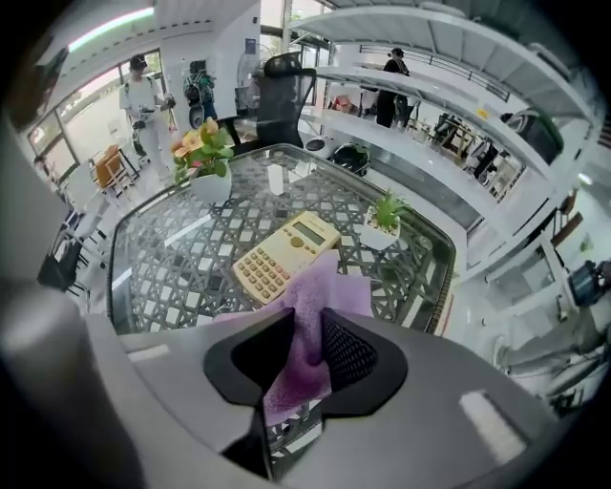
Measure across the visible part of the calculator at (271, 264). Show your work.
Real span ≈ 15.0 cm
Opposite edges: (244, 290), (322, 220)
Span in the image = √((322 - 244)² + (290 - 220)²) = 105 px
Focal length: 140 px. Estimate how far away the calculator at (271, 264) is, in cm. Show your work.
Depth = focal length × real span / span in the image = 140 × 15.0 / 105 = 20.0 cm
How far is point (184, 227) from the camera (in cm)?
24.0
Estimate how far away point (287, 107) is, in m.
0.770
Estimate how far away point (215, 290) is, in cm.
18.0
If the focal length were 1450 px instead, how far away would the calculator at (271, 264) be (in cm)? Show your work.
Depth = focal length × real span / span in the image = 1450 × 15.0 / 105 = 207.1 cm
